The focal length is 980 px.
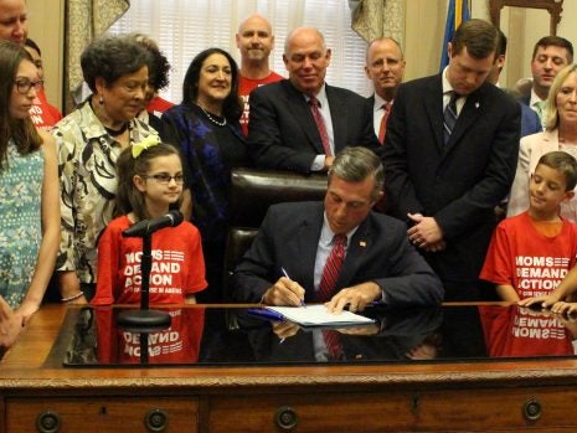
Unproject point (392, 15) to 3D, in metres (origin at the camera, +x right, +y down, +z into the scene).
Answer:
(0.66, -1.27, 6.18)

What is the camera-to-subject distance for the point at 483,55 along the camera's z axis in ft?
12.3

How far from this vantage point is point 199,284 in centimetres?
324

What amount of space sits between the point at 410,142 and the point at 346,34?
2596mm

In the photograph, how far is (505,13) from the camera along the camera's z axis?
6444 millimetres

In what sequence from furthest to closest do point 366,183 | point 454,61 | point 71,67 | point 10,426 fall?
point 71,67 → point 454,61 → point 366,183 → point 10,426

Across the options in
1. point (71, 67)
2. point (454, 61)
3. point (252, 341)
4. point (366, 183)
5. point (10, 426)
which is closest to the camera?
point (10, 426)

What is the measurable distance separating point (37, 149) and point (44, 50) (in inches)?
116

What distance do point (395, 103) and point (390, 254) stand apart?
100 cm

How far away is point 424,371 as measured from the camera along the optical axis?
2244 millimetres

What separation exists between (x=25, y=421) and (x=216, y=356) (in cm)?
45

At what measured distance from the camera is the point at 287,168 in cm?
378

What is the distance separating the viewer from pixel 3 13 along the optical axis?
3.44 m

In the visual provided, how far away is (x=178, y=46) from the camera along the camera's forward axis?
612 centimetres

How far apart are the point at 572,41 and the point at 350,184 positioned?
13.5ft

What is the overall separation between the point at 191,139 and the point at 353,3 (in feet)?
8.93

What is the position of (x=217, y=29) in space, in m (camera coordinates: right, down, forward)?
(-0.44, -1.17, 6.17)

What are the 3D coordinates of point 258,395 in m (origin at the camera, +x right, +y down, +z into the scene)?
(-0.07, 0.40, 2.16)

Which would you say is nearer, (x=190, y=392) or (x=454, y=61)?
(x=190, y=392)

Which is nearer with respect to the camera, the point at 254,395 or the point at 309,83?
the point at 254,395

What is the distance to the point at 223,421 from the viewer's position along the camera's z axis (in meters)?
2.16

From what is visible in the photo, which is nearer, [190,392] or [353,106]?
[190,392]

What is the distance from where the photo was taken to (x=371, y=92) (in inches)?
250
